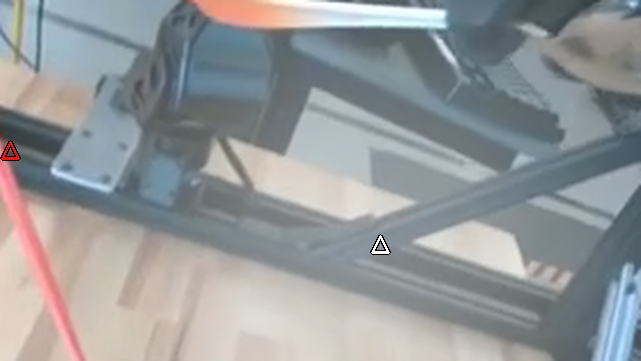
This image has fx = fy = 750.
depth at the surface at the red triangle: 0.573m
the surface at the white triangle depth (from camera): 0.589m
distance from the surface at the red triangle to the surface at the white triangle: 0.296m
